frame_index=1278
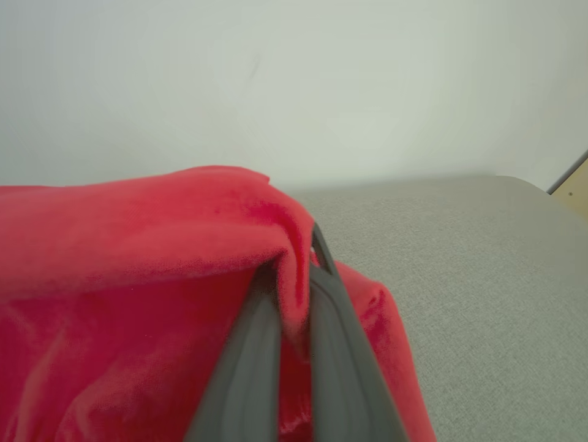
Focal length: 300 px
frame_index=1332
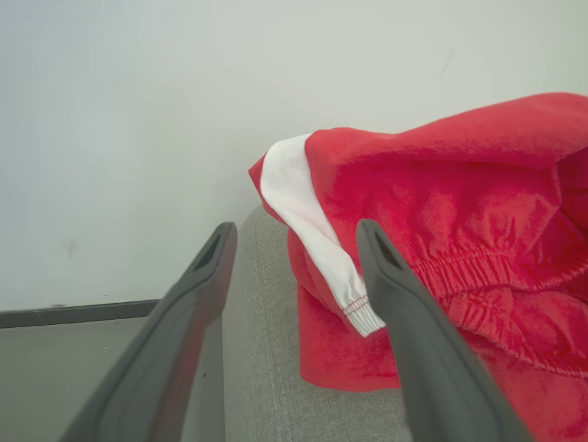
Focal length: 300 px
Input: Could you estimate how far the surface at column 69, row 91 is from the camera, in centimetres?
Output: It's roughly 31 cm from the lens.
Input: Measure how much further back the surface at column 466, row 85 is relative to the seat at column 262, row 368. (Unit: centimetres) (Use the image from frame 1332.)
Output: Close to 17 cm.
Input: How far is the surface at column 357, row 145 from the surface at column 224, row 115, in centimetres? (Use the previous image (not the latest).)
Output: Roughly 20 cm in a straight line.
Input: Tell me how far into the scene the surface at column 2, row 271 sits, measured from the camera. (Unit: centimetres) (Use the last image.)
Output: Close to 47 cm.
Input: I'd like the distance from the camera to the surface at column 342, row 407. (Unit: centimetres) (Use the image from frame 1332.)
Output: 16 cm, roughly.
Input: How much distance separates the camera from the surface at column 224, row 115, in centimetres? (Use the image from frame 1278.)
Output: It's about 32 cm away.
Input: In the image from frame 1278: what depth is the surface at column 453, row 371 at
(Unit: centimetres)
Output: Maybe 25 cm.
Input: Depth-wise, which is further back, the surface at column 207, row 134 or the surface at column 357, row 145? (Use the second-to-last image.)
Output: The surface at column 357, row 145 is further away.
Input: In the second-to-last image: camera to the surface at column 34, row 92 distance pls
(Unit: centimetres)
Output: I'd say 24 cm.
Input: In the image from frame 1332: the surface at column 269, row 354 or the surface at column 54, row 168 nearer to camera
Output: The surface at column 269, row 354 sits closer.
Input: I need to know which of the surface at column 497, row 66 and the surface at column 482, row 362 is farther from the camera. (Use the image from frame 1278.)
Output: The surface at column 497, row 66.
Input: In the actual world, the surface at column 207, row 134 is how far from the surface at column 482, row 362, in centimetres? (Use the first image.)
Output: Straight line: 34 cm.
